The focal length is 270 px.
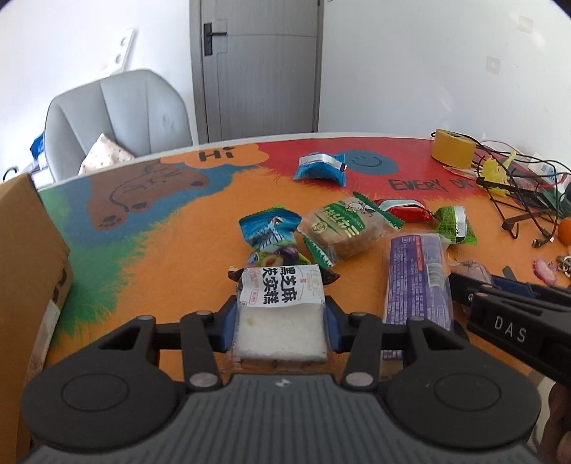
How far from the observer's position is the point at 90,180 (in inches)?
13.01

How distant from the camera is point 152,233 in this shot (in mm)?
229

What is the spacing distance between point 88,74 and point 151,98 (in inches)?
44.58

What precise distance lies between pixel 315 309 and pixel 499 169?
15.70 inches

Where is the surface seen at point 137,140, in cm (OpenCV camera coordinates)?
(-45.5, -30.9, 71.0)

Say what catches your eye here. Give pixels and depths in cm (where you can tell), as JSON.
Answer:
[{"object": "blue plum packet", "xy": [271, 235], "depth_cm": 18.2}, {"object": "long purple packet", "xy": [415, 275], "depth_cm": 15.3}, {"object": "grey chair", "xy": [114, 118], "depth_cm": 64.1}, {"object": "green-edged biscuit packet", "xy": [343, 227], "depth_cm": 19.2}, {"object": "cardboard box", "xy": [25, 271]}, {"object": "colourful mat", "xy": [171, 250], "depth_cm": 21.1}]

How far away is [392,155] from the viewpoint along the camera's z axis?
0.39m

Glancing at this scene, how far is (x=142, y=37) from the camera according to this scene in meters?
1.12

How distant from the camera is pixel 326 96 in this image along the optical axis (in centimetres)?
159.6

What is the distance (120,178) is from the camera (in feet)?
1.06

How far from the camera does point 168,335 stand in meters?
0.09

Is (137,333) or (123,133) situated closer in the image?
(137,333)

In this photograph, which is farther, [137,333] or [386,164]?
[386,164]

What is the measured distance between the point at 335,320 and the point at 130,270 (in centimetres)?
16.9

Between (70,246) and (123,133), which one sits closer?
(70,246)

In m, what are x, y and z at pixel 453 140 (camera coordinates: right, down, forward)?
(0.284, -0.164, 0.353)

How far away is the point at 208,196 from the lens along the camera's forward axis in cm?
27.9

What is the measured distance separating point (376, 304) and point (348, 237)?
0.05m
